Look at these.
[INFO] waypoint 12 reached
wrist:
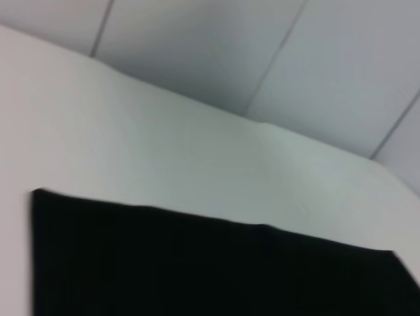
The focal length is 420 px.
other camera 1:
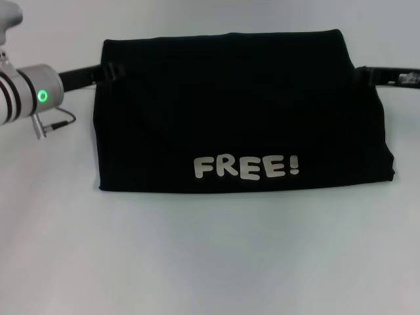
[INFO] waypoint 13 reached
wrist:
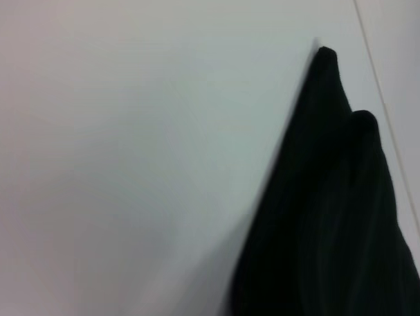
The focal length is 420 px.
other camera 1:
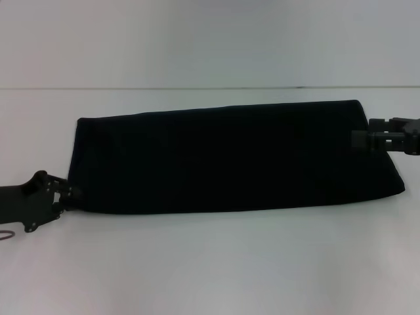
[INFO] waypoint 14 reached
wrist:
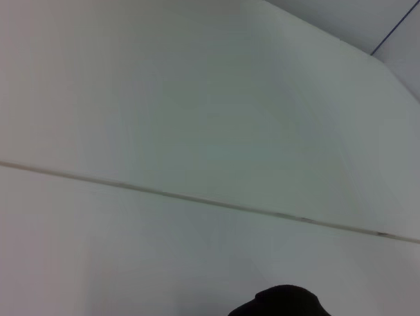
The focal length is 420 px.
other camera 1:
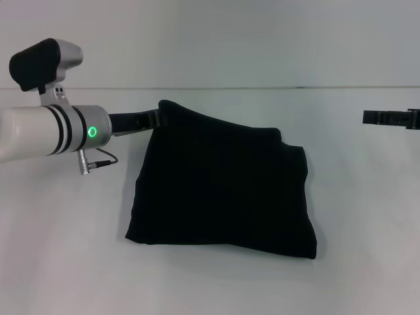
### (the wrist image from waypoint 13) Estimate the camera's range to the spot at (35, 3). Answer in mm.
about 122 mm

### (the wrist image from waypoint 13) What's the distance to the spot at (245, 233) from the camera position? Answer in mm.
about 208 mm

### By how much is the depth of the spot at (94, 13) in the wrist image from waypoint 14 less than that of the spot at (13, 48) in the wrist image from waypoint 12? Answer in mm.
205 mm

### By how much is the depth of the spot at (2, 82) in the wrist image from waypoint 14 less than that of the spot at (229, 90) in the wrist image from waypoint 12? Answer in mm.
553 mm

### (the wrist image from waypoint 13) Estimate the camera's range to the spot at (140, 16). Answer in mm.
about 156 mm

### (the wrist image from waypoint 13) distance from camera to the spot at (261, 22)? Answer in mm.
about 227 mm

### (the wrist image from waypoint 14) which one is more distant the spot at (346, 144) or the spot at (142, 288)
the spot at (346, 144)

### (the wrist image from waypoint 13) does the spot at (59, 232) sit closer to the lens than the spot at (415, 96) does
yes

